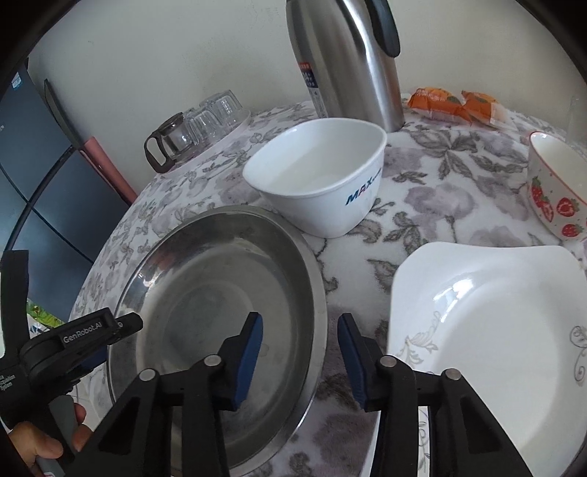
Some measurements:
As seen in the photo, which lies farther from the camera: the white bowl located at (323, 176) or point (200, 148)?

point (200, 148)

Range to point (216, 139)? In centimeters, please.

41.3 cm

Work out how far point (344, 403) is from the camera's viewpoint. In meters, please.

0.113 m

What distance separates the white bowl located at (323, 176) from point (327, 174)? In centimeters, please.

0.4 cm

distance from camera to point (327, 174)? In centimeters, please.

22.3 cm

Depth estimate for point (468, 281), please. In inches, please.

4.3 in

